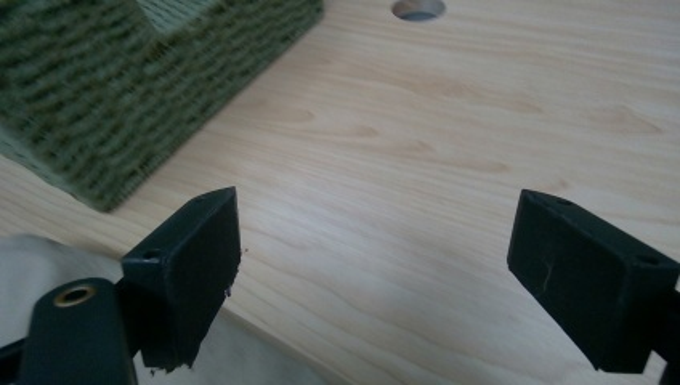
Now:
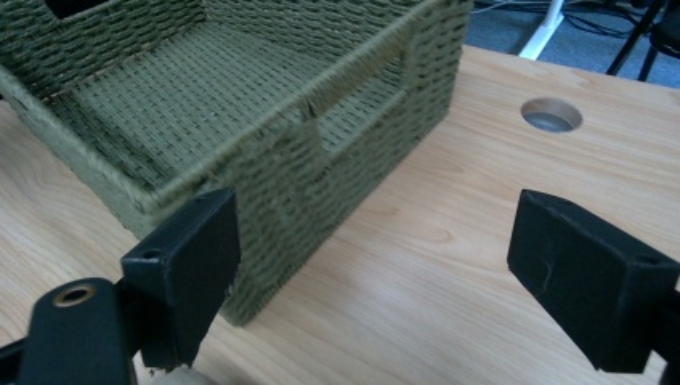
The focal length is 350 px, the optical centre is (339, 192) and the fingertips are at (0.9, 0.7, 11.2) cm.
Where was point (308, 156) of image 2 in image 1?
[130, 25]
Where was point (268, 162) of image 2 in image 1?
[71, 20]
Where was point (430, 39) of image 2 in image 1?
out of view
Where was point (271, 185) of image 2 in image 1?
[88, 50]
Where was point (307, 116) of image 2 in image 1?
out of view
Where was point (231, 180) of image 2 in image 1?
[23, 30]
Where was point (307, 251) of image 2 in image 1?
[171, 140]
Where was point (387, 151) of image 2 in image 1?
[247, 45]
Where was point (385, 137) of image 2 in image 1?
[238, 26]
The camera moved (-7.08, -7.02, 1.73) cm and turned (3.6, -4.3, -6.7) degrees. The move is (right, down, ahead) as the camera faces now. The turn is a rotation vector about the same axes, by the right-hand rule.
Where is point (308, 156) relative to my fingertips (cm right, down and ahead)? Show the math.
Match in image 1: (130, 25)
Lens distortion: small
Without the rotation = (130, 25) rotated by (-3.6, 4.3, 6.7) degrees = (187, 37)
Shift in x = 187 − 308 = -121 px
Pixels from centre = 187 − 339 = -152 px
Depth = (focal length × move right − pixels from centre × move ahead) / shift = (350 × (-7.08) − (-152) × 1.73) / (-121) = (-2478 − (-262.96)) / (-121) = -2215.04 / (-121) = 18.3 cm
Right of the camera = (x − centre x) × depth / focal length = (308 − 339) × 18.3 / 350 = -1.6 cm
Down from the camera = (y − centre y) × depth / focal length = (156 − 192) × 18.3 / 350 = -1.9 cm
Offset = (right, down, depth) − fingertips = (-1.6, -1.9, 18.3) − (0.9, 0.7, 11.2) = (-2.5, -2.6, 7.1) cm
Between the fingers? no
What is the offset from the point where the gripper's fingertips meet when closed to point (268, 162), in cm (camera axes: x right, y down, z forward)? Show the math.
Match in image 1: (71, 20)
Lens distortion: small
Without the rotation = (71, 20) rotated by (-3.6, 4.3, 6.7) degrees = (136, 28)
Shift in y = 28 − 162 = -134 px
Pixels from centre = 28 − 192 = -164 px
Depth = (focal length × move down − pixels from centre × move ahead) / shift = (350 × (-7.02) − (-164) × 1.73) / (-134) = (-2457 − (-283.72)) / (-134) = -2173.28 / (-134) = 16.2 cm
Right of the camera = (x − centre x) × depth / focal length = (268 − 339) × 16.2 / 350 = -3.3 cm
Down from the camera = (y − centre y) × depth / focal length = (162 − 192) × 16.2 / 350 = -1.4 cm
Offset = (right, down, depth) − fingertips = (-3.3, -1.4, 16.2) − (0.9, 0.7, 11.2) = (-4.2, -2.1, 5.0) cm
Between the fingers? no
